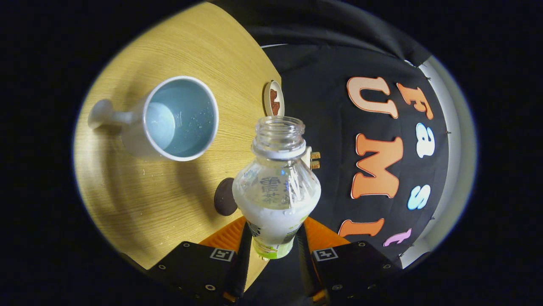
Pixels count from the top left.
<question>how much deeper in the frame is the spot at (343,137) than the spot at (184,191)
(in centimetres)</question>
<answer>44.7 centimeters</answer>
<question>How far does the camera sit from the spot at (237,104) in centimetres?</question>
<answer>32.0 centimeters</answer>
<question>For this image, determine the depth of the spot at (347,191). (in centimetres)</question>
<answer>62.3 centimeters</answer>
